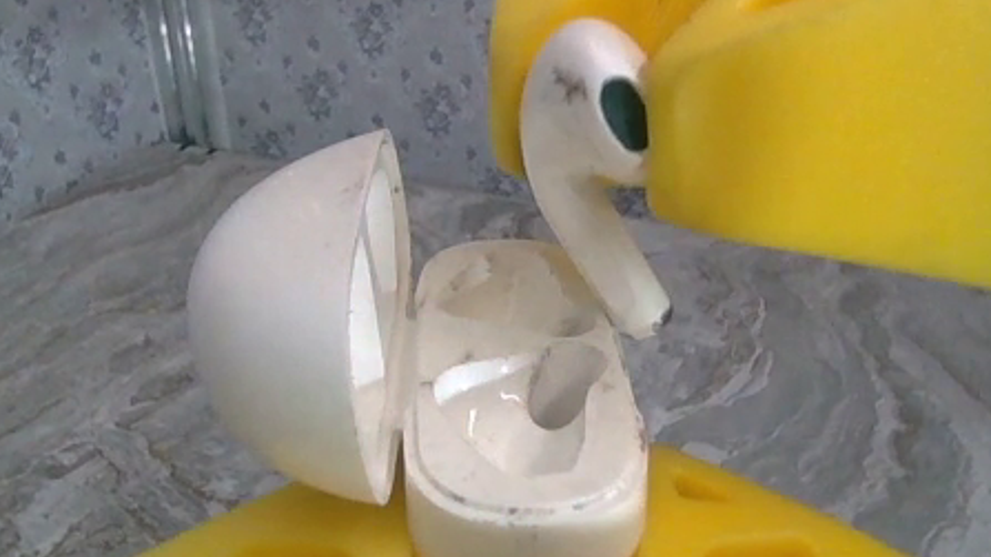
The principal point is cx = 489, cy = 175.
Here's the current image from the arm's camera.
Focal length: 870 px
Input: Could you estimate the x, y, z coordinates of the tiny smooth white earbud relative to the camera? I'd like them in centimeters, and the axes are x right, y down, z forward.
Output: (0.6, -0.6, 6.2)
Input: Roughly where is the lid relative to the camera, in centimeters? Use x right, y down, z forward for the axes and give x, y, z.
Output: (-1.4, 0.7, 6.5)
